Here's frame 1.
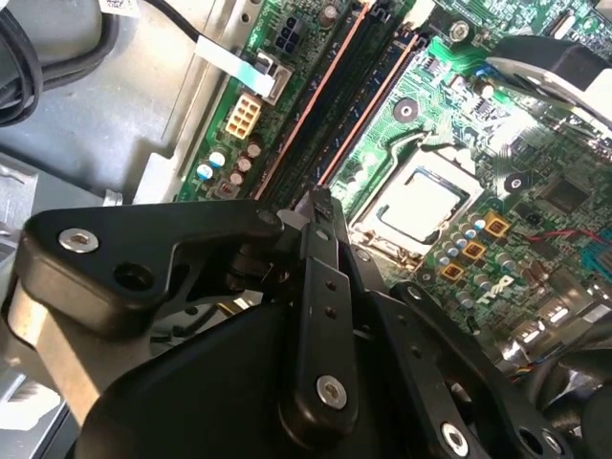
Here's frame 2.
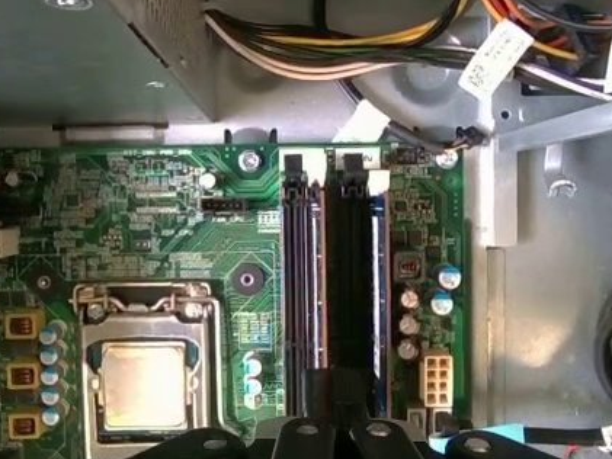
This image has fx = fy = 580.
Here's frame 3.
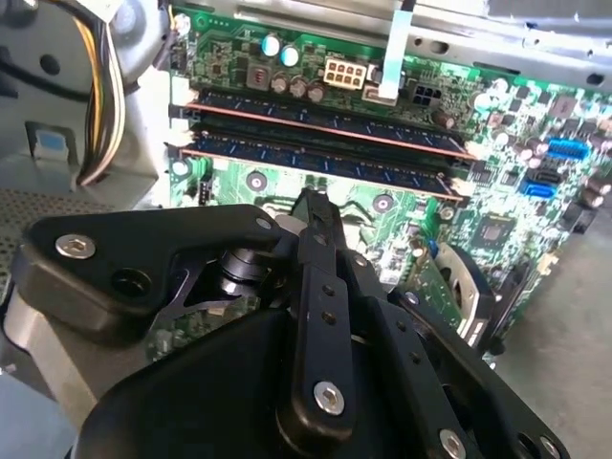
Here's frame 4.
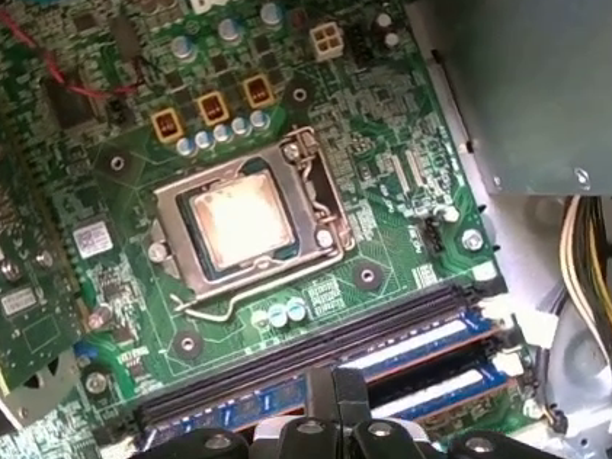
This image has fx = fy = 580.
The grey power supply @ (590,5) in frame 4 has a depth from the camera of 13cm.
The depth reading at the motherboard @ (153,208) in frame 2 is 21cm.
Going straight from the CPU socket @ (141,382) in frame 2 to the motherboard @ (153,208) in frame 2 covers 6cm.
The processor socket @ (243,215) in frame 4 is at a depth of 22cm.
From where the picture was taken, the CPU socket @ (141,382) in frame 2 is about 21cm away.
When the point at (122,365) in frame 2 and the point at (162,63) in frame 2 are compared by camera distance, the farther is the point at (122,365) in frame 2.
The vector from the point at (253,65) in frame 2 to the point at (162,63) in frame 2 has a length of 10cm.
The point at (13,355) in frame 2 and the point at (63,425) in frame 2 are 3cm apart.
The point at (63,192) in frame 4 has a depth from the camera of 22cm.
